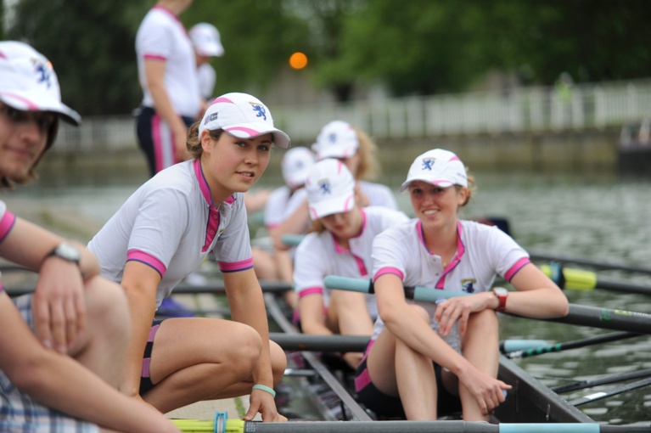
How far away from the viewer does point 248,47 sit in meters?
75.5

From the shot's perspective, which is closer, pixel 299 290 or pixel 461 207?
pixel 461 207

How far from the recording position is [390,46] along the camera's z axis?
64.9m

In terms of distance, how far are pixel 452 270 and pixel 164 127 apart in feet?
17.7

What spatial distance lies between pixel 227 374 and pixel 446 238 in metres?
1.83

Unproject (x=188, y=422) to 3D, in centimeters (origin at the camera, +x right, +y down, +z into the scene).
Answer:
(-43, 64, 609)

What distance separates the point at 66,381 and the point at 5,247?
0.43 metres

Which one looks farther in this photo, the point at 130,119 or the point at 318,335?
the point at 130,119

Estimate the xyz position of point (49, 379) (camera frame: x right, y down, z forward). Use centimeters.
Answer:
(-67, 39, 475)

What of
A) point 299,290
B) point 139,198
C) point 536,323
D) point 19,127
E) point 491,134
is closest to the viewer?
point 19,127

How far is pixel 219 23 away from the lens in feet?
246

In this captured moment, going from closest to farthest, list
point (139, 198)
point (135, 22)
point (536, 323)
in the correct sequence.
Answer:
point (139, 198)
point (536, 323)
point (135, 22)

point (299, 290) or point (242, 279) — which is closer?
point (242, 279)

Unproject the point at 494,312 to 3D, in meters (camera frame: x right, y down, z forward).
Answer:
(0.68, 0.39, 7.96)

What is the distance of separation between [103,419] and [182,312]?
7.73m

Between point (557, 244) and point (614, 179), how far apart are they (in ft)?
67.3

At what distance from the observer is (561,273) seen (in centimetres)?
1006

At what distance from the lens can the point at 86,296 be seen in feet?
16.0

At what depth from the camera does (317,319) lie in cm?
1058

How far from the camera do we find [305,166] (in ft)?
53.1

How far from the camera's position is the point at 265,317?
24.3ft

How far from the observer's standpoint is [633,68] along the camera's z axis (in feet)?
186

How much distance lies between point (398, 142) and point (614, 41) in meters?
7.22
